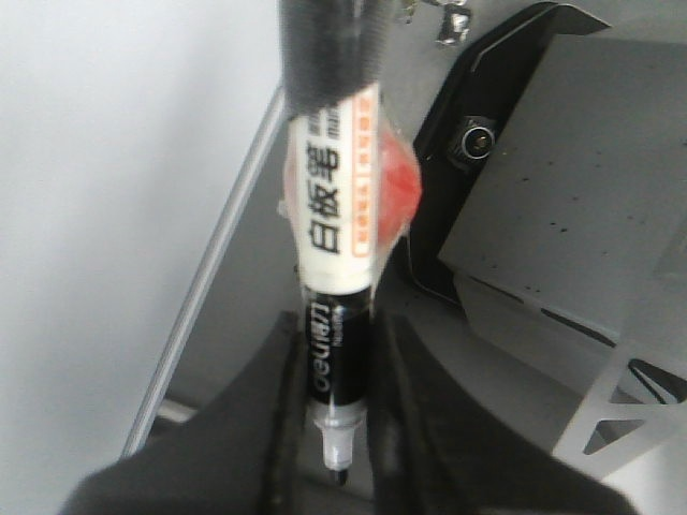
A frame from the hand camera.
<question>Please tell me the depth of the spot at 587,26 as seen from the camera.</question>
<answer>85.3 cm</answer>
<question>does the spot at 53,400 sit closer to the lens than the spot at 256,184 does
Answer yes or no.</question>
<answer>Yes</answer>
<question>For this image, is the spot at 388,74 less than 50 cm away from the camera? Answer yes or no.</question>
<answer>No</answer>
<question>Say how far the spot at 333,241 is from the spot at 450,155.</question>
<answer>82.8 cm</answer>
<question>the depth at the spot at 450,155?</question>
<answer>90.1 cm</answer>
